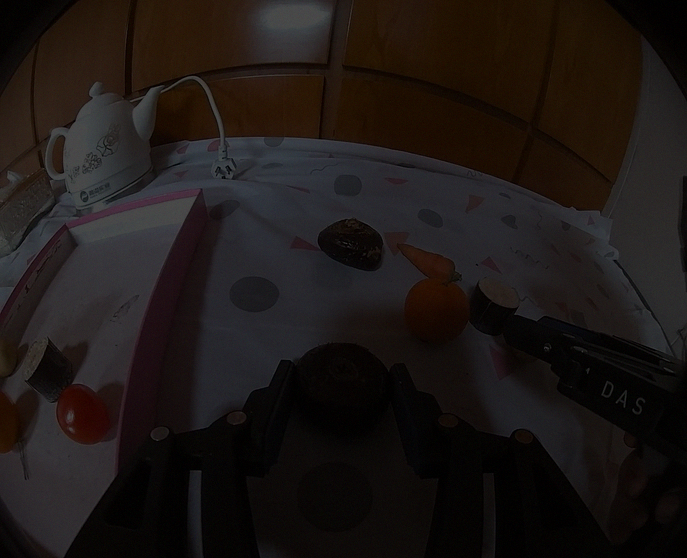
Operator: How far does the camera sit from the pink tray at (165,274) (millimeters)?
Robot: 121 millimeters
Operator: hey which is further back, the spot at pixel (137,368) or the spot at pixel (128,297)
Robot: the spot at pixel (128,297)
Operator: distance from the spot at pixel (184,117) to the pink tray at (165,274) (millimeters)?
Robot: 397 millimeters
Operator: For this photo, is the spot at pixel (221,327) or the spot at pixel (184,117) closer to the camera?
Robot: the spot at pixel (221,327)
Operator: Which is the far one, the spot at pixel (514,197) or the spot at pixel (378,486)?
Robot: the spot at pixel (514,197)
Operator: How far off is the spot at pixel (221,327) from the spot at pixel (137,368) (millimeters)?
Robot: 58 millimeters
